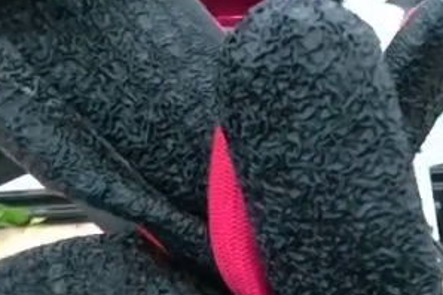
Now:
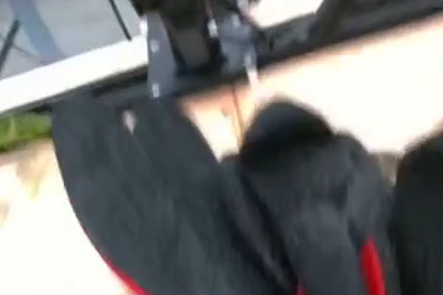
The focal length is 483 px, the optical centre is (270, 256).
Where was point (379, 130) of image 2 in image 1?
hidden
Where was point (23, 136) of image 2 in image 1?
[3, 223]
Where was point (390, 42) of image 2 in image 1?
hidden
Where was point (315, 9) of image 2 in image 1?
hidden
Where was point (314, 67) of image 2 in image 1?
hidden
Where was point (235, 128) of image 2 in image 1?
hidden
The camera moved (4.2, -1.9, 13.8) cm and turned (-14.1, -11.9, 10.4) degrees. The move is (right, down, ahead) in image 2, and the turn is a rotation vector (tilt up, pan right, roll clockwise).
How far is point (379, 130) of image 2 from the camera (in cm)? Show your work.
Same point in image 1: hidden, so can't triangulate
Depth: about 44.1 cm
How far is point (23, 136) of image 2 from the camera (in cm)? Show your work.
Same point in image 1: (3, 223)
Lens distortion: small
Without the rotation = (3, 223) rotated by (14.1, 11.9, -10.4) degrees = (103, 146)
Shift in x = 103 - 23 = 80 px
Pixels from centre = 103 - 270 = -167 px
Depth = (focal length * move right - pixels from centre * move ahead) / shift = (483 * 4.2 - (-167) * 13.8) / 80 = (2028.6 - (-2304.6)) / 80 = 4333.2 / 80 = 54.2 cm
